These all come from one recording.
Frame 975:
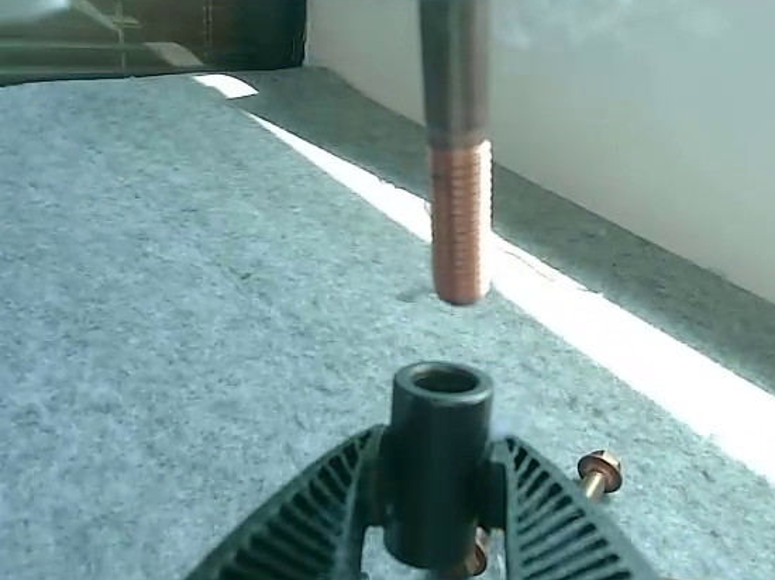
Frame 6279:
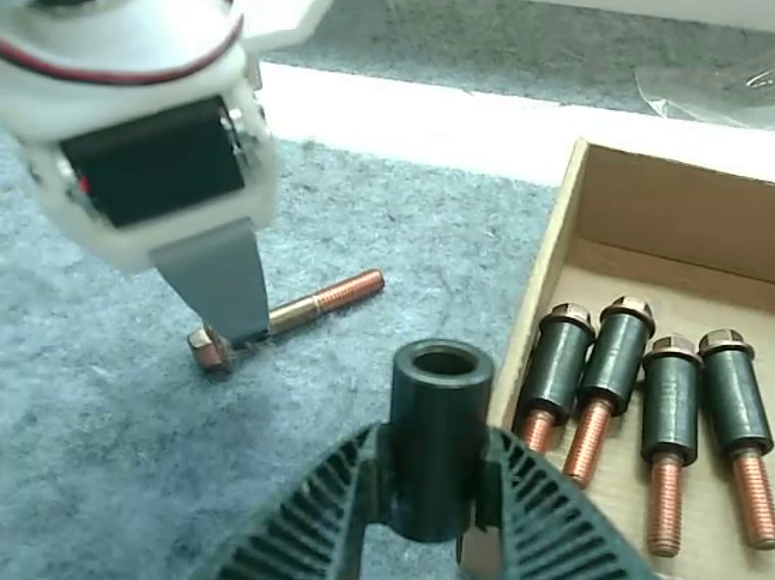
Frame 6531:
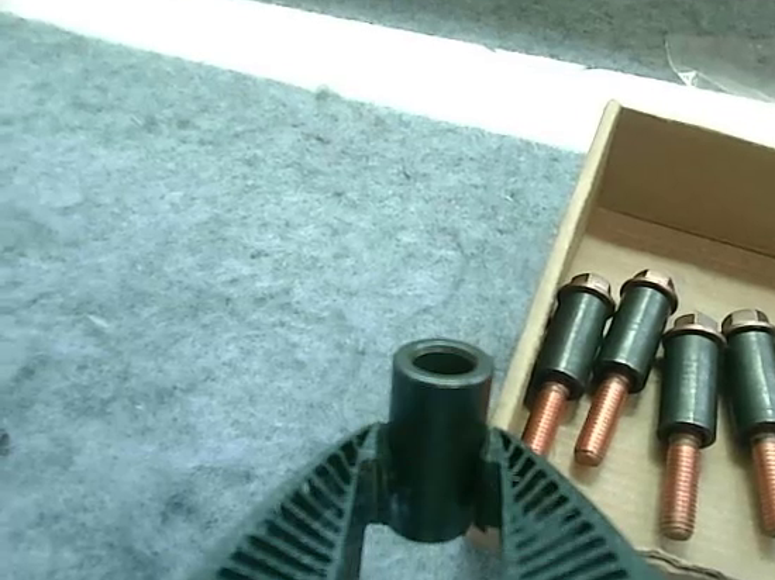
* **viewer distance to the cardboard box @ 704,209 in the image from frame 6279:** 249 mm
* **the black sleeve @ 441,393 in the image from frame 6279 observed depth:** 113 mm
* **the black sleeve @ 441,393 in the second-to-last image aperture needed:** 18 mm
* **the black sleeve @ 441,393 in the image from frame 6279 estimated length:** 40 mm
